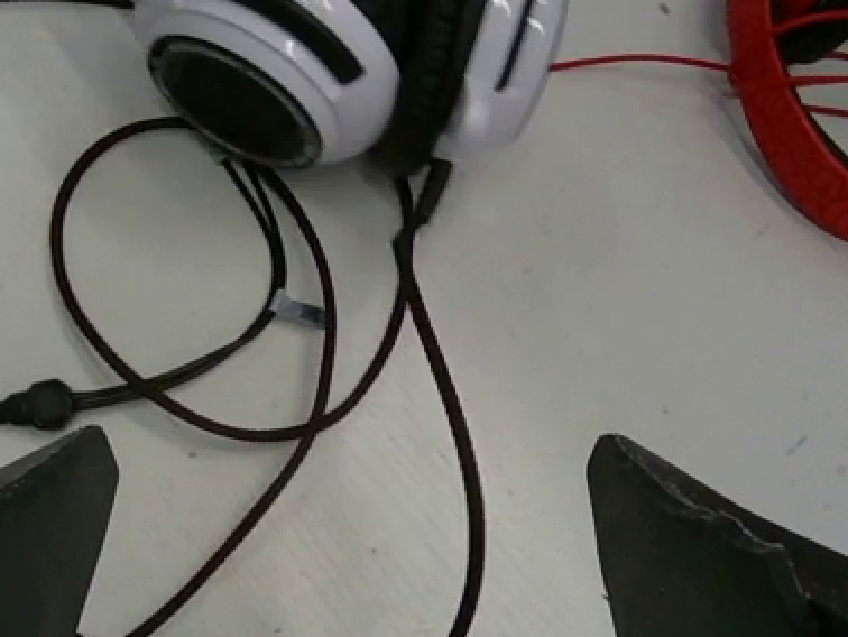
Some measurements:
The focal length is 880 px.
Operator: In the camera image, which side of the headphones at x=283, y=37 is the hand on: right or left?
Robot: right
Operator: Moving 0.08 meters along the pointing direction, do the gripper's fingertips overshoot the headphones at x=283, y=37? Yes or no?
Robot: no
